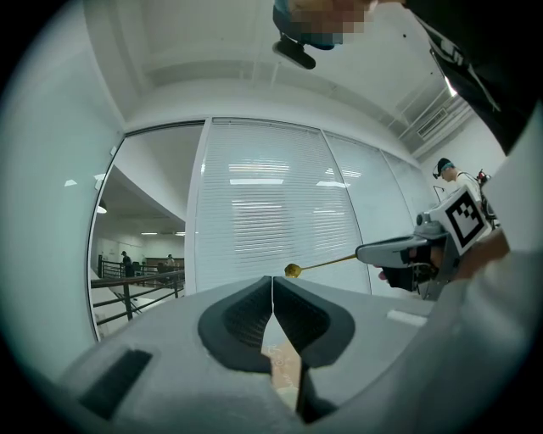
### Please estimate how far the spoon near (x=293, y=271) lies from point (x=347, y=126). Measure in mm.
1986 mm

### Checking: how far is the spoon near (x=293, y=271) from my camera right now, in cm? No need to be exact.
22 cm

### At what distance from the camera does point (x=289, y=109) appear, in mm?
1168 mm

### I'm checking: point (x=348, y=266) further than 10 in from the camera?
yep

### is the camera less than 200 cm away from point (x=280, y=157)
yep

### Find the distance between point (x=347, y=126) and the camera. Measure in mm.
1367 mm

